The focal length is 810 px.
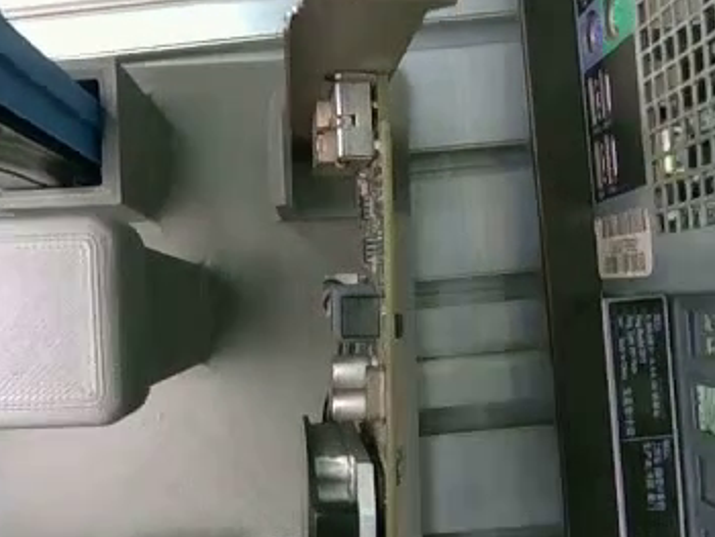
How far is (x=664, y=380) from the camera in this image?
0.238 metres

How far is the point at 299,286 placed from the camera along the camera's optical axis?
248 millimetres

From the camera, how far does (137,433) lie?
0.800ft

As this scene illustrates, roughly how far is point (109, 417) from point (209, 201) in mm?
147

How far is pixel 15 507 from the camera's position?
0.241 meters

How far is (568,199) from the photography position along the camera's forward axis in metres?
0.239

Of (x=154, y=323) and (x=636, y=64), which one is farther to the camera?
(x=636, y=64)

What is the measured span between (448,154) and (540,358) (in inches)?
2.75

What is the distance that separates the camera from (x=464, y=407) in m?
0.253

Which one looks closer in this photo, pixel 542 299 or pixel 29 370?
pixel 29 370

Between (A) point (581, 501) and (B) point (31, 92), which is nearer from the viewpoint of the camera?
(B) point (31, 92)

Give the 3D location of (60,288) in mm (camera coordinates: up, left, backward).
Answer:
(-3, 40, -106)

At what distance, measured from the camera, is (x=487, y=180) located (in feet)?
0.838

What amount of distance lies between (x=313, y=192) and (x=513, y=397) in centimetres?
9.0

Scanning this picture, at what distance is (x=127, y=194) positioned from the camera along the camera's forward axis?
0.214 metres

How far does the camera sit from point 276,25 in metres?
0.256

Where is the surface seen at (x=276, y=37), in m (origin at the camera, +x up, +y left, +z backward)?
(0.072, 0.025, -0.256)

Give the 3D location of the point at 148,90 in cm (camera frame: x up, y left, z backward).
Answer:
(5.5, 6.5, -25.0)

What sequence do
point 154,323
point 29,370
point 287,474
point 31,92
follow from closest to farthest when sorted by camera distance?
point 29,370 < point 154,323 < point 31,92 < point 287,474

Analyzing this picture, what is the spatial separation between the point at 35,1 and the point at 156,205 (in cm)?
7.9

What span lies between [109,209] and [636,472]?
0.556ft

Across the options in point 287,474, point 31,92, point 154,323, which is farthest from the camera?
point 287,474
